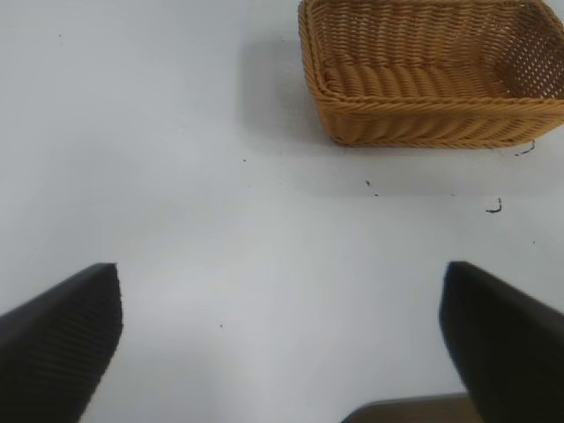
How far away does the spot at pixel [404, 347] sit from the point where this was shot?
A: 23.3 in B: 41.8 in C: 13.0 in
Answer: C
How far away does the spot at pixel [348, 375] sit from the point where this was shot?
A: 22.3 in B: 12.5 in C: 7.0 in D: 3.9 in
Answer: B
How far away does the spot at pixel [192, 39] sit from the point where this was shot?
A: 30.5 in B: 21.5 in
Answer: B
How far away does the spot at pixel [332, 115] sit from the point where this was shot?
A: 22.7 in B: 10.3 in C: 6.9 in D: 15.3 in
Answer: D
